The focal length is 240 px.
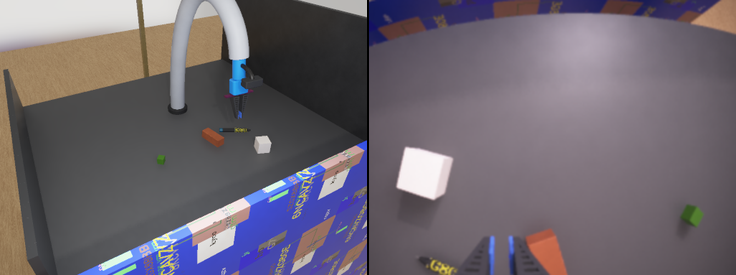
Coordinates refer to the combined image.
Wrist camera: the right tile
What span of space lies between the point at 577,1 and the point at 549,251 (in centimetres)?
57.1

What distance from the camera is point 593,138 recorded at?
306mm

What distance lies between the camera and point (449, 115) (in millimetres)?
274

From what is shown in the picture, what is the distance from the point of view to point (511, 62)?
295 mm

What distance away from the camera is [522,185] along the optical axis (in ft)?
0.93

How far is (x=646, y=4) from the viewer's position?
584 millimetres

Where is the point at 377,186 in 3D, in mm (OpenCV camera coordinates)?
(-228, 64, 245)

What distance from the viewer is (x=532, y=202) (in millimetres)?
284

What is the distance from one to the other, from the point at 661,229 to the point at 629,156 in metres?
0.12

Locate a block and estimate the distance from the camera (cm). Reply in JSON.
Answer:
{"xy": [550, 257], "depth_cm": 25.0}

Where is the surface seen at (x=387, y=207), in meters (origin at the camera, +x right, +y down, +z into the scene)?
(-0.211, 0.091, 0.246)

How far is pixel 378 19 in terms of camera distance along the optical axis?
40.3 cm

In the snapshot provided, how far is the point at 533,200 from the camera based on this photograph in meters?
0.28

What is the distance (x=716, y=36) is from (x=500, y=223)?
0.52 meters

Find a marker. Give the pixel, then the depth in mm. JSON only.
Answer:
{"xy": [449, 271], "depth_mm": 242}
